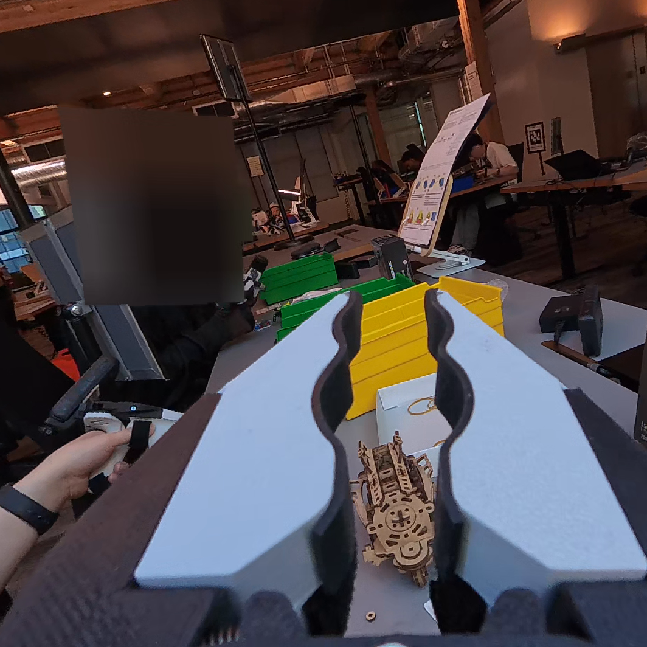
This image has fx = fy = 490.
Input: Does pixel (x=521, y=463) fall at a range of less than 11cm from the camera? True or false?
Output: true
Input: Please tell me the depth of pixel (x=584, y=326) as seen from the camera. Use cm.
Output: 60.4cm
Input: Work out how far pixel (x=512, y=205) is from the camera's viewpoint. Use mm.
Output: 4481mm
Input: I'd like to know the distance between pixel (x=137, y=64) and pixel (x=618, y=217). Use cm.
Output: 480.5cm
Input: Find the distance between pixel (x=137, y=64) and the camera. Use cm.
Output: 492.7cm
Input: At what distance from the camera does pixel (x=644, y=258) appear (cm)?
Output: 318.7cm
